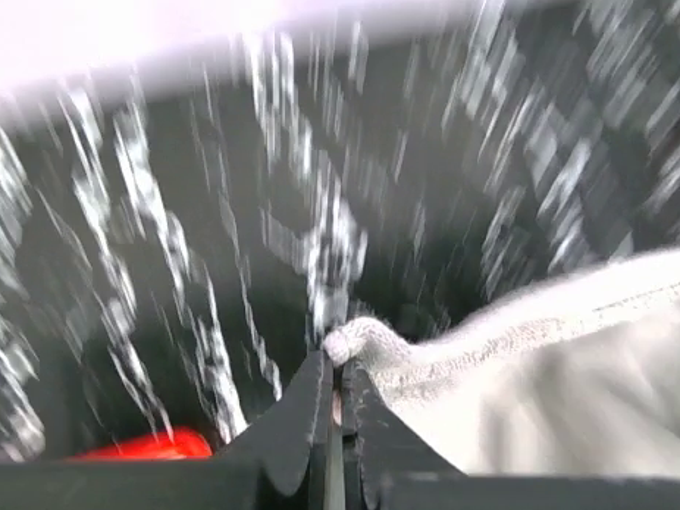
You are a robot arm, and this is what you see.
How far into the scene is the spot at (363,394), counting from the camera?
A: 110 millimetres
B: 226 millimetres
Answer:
A
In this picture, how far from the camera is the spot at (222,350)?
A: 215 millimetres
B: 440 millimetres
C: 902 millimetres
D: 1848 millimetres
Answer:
B
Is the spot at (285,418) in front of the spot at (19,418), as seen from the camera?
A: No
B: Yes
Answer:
B
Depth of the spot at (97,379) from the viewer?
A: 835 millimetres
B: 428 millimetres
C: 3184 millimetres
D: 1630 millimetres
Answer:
B
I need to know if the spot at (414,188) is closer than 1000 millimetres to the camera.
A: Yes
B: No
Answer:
A
